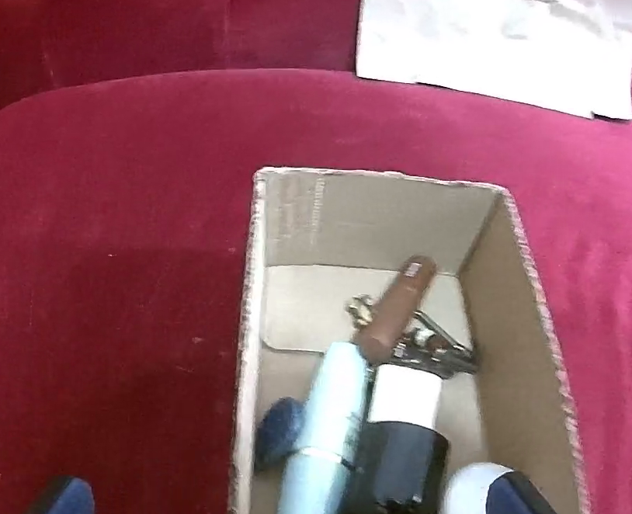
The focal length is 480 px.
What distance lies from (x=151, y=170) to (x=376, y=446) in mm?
246

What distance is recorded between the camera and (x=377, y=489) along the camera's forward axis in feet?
0.554

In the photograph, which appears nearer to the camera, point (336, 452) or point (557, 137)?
point (336, 452)

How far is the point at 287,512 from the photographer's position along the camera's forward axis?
0.168 m

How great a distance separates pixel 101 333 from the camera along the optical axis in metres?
0.235

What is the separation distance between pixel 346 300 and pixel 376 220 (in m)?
0.045

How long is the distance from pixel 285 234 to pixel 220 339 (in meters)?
0.063

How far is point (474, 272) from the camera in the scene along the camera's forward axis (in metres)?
0.249

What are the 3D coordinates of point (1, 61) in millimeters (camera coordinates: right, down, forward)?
(-329, -229, 410)

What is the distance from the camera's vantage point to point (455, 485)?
0.161 metres

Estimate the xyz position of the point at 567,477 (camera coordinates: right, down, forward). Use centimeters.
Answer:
(9.1, 7.3, 14.0)

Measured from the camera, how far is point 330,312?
24.5 centimetres

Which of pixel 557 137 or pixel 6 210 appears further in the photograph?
pixel 557 137

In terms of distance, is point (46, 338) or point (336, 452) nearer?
point (336, 452)

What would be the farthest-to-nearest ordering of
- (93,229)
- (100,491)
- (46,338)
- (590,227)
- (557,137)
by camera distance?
(557,137) → (590,227) → (93,229) → (46,338) → (100,491)

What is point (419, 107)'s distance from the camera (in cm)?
39.5

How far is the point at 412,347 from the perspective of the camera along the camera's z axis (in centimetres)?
22.7

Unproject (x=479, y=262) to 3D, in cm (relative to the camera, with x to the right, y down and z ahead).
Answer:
(8.6, 0.1, 24.4)

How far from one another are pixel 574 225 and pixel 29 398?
1.193 ft

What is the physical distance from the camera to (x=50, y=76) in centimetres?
43.1

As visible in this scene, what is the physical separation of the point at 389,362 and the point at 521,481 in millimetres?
124

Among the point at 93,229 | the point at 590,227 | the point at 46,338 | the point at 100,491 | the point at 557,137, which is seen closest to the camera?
the point at 100,491

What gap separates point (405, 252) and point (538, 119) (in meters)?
0.256
